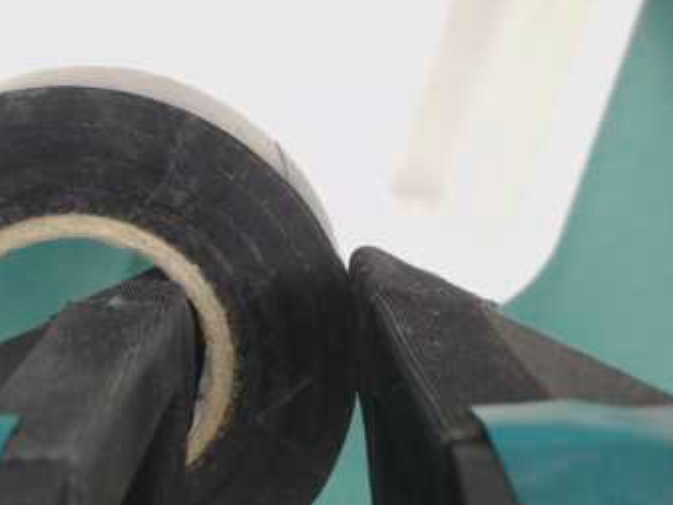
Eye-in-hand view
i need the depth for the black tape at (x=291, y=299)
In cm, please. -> 14.5 cm
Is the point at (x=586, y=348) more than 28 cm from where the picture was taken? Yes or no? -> yes
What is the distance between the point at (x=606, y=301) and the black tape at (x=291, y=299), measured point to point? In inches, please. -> 8.6 in
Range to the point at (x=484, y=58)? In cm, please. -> 33.8 cm
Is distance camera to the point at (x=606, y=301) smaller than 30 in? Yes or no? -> yes
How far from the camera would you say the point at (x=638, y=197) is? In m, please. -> 0.346 m
